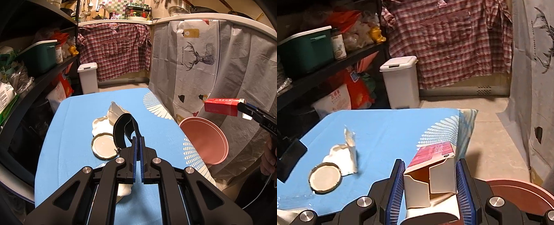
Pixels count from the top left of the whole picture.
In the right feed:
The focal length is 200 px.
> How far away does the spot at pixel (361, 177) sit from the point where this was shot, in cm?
Somewhere near 37.7 centimetres.
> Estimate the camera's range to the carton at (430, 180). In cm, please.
10.5 centimetres or so.
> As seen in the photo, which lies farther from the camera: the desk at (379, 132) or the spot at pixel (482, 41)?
The spot at pixel (482, 41).
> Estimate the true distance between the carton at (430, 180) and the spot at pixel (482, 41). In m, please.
approx 1.177 metres
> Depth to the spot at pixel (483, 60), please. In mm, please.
The camera is 1144 millimetres from the spot at pixel (483, 60).
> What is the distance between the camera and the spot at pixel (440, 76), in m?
Approximately 1.276 metres.
